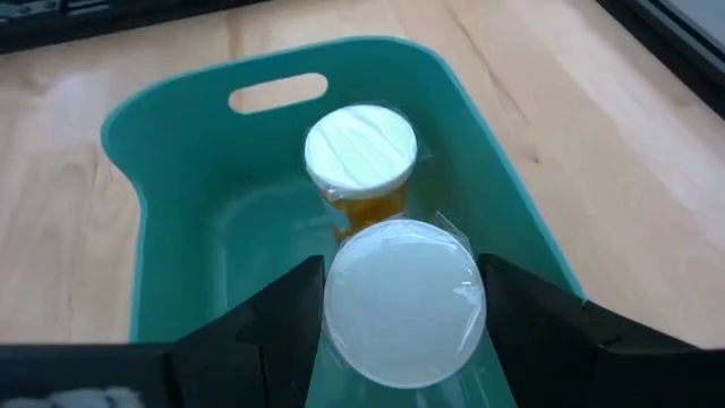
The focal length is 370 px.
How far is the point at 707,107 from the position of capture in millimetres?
232

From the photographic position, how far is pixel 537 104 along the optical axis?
24.2 cm

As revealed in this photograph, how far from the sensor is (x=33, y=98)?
27.8 centimetres

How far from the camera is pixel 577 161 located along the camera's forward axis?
0.713 feet

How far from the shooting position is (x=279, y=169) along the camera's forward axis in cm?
20.6

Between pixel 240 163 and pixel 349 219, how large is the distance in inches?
3.07

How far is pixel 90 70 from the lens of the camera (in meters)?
0.29

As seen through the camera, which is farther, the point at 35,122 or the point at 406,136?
the point at 35,122

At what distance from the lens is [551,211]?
7.91 inches

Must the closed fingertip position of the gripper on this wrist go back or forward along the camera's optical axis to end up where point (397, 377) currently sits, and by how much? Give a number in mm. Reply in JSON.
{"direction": "back", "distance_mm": 17}

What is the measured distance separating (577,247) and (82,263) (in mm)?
269

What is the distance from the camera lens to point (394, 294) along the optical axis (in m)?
0.10

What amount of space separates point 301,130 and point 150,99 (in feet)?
0.23

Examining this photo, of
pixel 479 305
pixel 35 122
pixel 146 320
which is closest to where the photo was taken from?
pixel 479 305

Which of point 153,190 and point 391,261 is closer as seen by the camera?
point 391,261

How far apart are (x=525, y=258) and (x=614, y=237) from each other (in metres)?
0.11

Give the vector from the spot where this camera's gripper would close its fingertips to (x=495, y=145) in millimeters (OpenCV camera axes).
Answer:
(35, -39, 18)

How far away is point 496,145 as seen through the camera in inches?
4.99

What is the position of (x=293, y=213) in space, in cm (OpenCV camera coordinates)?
(-4.0, 0.4, 20.7)

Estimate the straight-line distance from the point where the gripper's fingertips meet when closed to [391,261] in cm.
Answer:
1.2

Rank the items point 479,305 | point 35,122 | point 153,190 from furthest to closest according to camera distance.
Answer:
point 35,122, point 153,190, point 479,305

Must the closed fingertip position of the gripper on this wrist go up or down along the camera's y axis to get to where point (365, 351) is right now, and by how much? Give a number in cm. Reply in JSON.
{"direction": "down", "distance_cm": 1.9}

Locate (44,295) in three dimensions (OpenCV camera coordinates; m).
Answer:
(-0.171, 0.048, 0.194)

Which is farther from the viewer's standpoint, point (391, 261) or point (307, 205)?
point (307, 205)

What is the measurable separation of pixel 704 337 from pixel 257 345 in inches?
8.02

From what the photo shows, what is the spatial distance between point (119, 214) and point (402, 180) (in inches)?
7.08

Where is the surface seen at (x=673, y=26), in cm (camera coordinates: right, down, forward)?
(21.1, -12.2, 24.7)
